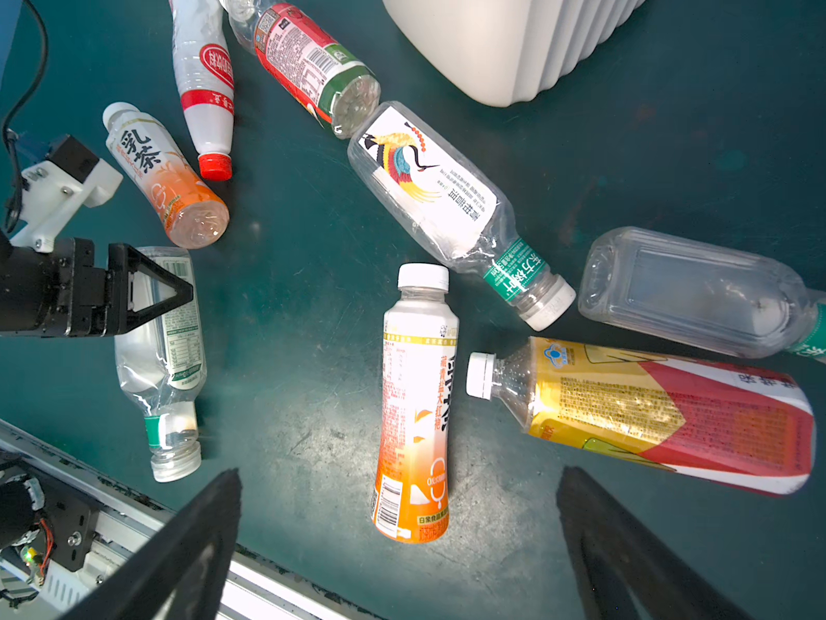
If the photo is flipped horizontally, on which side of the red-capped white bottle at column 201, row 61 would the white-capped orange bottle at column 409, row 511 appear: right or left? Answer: Left.
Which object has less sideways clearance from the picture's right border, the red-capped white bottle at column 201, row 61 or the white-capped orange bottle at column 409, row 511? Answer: The white-capped orange bottle.
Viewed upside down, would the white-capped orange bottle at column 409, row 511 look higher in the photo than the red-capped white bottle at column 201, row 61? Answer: Yes.
